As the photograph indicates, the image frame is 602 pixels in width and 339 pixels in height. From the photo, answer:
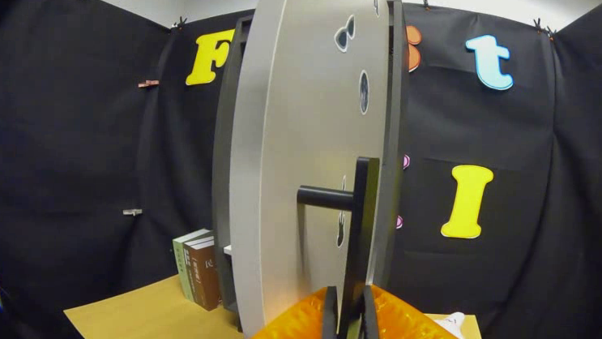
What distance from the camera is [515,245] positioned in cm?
76.1

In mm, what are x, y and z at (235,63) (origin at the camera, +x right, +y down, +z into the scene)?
(-165, -285, 575)

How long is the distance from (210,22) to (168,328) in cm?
147.9

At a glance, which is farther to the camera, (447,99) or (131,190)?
(131,190)

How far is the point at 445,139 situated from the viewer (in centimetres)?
83.8

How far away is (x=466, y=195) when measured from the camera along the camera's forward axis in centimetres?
82.5

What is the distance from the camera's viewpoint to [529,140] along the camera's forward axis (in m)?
0.728

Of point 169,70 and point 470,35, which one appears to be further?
point 169,70

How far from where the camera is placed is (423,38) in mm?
832

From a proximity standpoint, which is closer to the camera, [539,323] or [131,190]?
[539,323]

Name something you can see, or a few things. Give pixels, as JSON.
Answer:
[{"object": "tan worktop", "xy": [145, 334]}]

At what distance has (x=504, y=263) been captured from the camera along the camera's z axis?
0.778m

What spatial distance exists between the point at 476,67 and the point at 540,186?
23.51 inches

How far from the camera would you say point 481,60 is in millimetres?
763

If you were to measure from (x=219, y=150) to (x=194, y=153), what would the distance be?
24.96 inches

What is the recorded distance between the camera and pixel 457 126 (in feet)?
2.693

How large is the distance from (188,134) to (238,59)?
2.231ft

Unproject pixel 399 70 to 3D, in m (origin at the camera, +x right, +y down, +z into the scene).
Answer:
(0.160, -0.195, 0.398)
